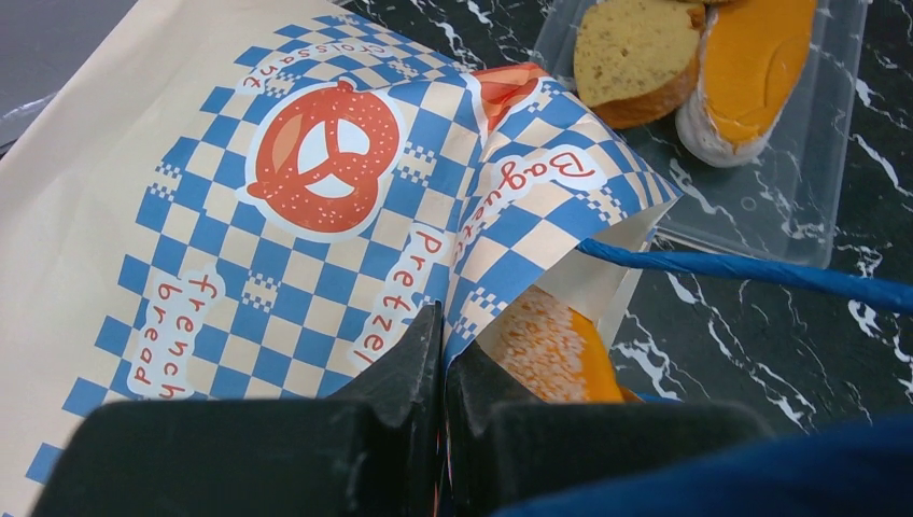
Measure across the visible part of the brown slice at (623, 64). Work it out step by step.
True size ≈ 8.7 cm
Edge pixels: (574, 64), (698, 64)
Size in pixels = 698 - 574 = 124 px
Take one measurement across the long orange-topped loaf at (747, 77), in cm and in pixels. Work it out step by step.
True size ≈ 6.4 cm
Edge pixels: (701, 63), (792, 91)
Size in pixels = √((792 - 701)² + (91 - 63)²) = 95 px
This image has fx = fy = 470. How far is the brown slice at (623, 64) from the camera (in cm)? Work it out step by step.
Distance from the camera = focal length · true size / size in pixels = 470 · 8.7 / 124 = 33.0 cm
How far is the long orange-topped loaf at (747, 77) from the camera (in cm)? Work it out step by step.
Distance from the camera = focal length · true size / size in pixels = 470 · 6.4 / 95 = 31.7 cm
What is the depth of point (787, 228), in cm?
34.2
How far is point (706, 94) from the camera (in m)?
0.324
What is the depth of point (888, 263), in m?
0.332
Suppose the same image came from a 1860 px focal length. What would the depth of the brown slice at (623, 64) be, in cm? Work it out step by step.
Distance from the camera = focal length · true size / size in pixels = 1860 · 8.7 / 124 = 130.5 cm
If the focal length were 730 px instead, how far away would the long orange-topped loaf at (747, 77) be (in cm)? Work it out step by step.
Distance from the camera = focal length · true size / size in pixels = 730 · 6.4 / 95 = 49.2 cm
